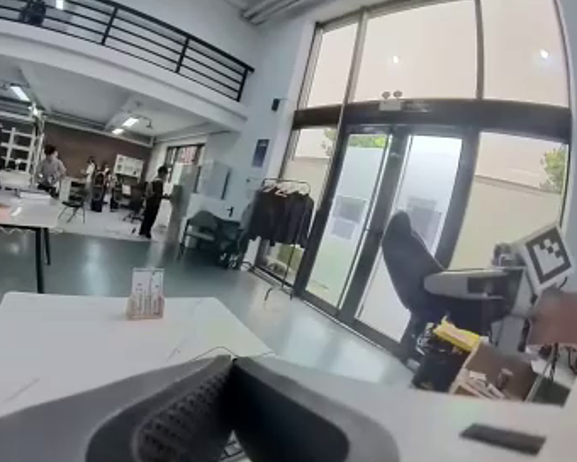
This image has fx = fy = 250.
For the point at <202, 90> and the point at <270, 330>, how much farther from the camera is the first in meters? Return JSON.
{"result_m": 1.34}
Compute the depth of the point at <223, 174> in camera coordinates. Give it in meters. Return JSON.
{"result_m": 4.67}
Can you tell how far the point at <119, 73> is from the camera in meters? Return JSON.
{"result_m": 2.79}
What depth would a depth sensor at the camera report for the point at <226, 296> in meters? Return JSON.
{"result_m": 2.89}
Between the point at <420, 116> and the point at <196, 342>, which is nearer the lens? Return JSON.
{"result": "point at <196, 342>"}
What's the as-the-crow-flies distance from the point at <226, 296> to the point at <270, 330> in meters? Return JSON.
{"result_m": 0.75}
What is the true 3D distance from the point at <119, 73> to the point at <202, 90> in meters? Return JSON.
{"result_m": 1.38}
